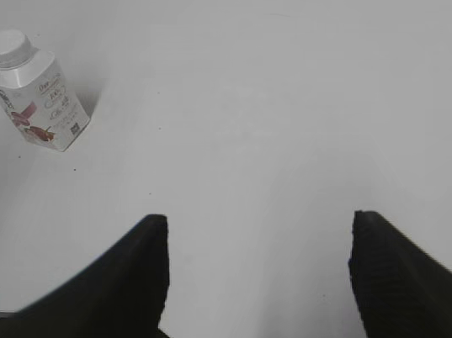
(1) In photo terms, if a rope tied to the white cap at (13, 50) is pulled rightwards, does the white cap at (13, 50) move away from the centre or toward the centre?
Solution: toward the centre
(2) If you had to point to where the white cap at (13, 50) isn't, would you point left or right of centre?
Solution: right
